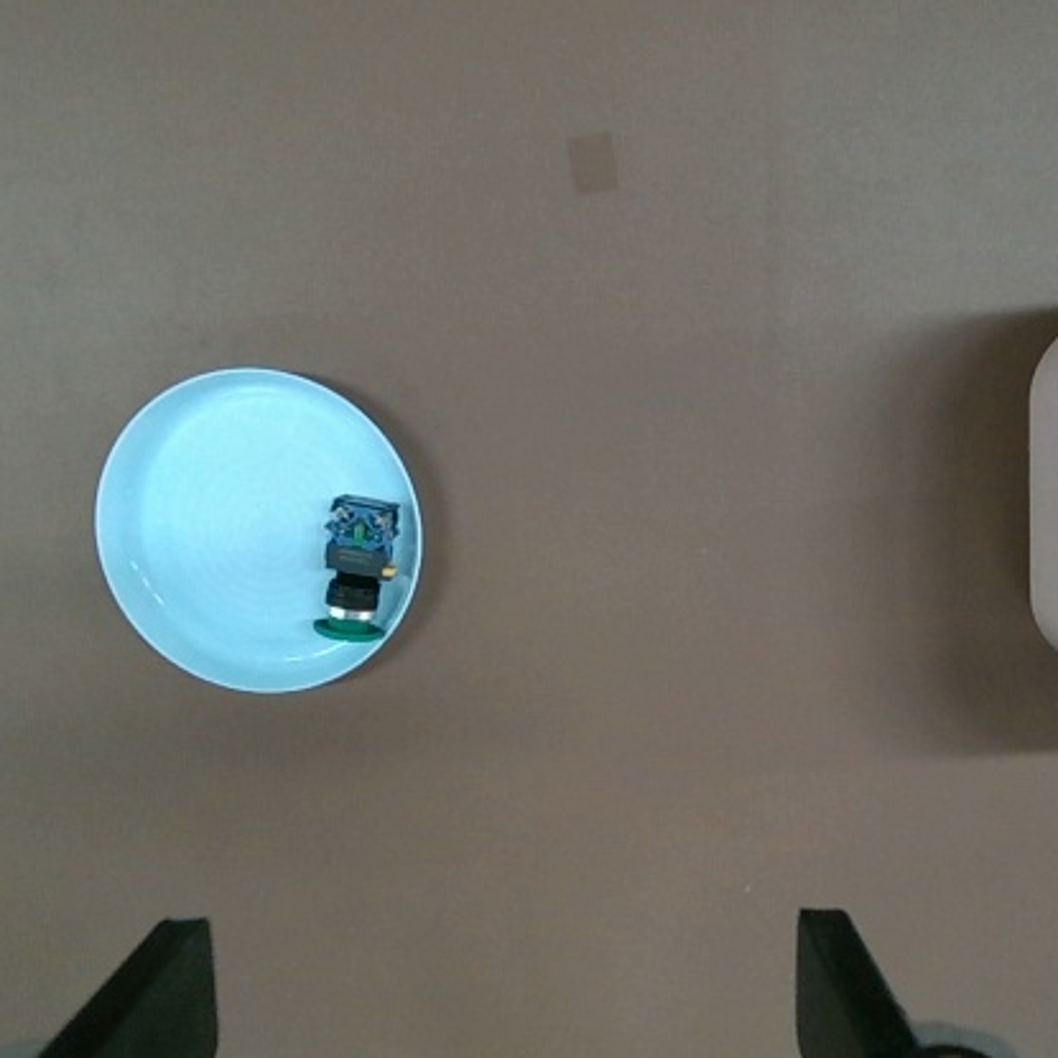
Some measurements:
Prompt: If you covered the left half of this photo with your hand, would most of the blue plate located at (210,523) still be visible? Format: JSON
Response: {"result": "no"}

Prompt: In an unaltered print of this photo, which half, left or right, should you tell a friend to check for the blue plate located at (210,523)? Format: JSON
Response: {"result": "left"}

